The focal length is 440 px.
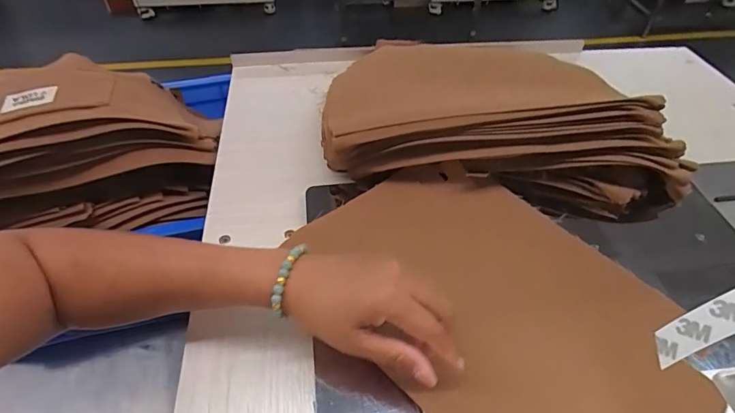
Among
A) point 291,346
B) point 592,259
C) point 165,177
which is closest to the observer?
point 291,346

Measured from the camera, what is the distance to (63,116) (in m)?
0.499

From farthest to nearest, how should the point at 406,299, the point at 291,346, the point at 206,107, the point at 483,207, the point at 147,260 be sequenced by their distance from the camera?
the point at 206,107, the point at 483,207, the point at 291,346, the point at 147,260, the point at 406,299

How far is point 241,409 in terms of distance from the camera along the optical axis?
344mm

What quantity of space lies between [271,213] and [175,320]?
0.307 m

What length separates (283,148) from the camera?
56.6 centimetres

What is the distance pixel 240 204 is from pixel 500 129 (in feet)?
0.992

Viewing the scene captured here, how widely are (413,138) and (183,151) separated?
0.293 metres

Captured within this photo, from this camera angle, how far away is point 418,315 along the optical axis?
30.4 cm

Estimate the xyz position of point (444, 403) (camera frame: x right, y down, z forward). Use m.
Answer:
(0.060, 0.152, 0.336)

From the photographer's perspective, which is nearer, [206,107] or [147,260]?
[147,260]

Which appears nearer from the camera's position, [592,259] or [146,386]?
[592,259]

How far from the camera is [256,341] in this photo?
1.248 feet

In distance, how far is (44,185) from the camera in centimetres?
52.2

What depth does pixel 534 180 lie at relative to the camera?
49.8cm

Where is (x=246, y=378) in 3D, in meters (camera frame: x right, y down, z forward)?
(-0.101, 0.143, 0.362)

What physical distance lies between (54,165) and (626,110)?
64.9 centimetres

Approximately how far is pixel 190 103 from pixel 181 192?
293mm

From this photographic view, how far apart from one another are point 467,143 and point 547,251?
139 millimetres

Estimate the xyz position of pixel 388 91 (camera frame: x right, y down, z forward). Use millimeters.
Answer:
(24, -133, 503)

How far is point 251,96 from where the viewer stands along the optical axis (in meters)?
0.661

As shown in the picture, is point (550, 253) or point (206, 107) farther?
point (206, 107)

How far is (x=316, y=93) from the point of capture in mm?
653
